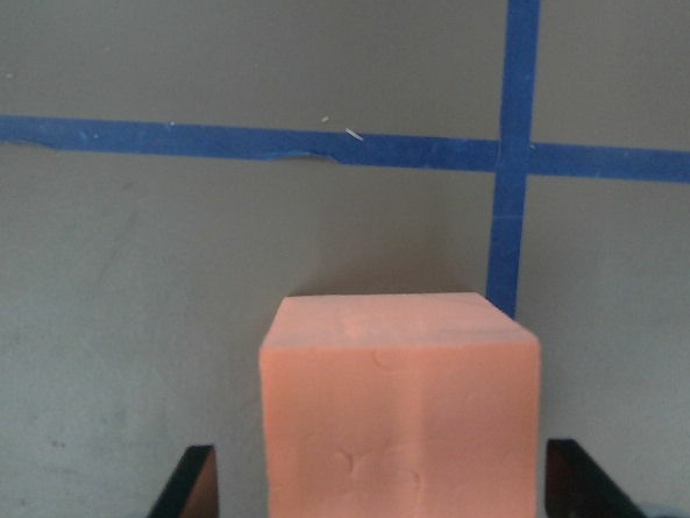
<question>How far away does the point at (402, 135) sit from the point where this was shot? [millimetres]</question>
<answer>Maybe 168 millimetres.</answer>
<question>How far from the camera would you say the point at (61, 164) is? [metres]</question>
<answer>Approximately 0.170 metres.</answer>
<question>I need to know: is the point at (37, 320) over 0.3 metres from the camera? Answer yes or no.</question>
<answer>No.</answer>
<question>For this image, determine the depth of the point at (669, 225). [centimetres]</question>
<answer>17.1 centimetres, roughly.</answer>
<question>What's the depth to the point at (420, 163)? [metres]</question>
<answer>Around 0.169 metres.</answer>
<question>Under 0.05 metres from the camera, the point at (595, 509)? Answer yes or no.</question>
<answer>No.</answer>
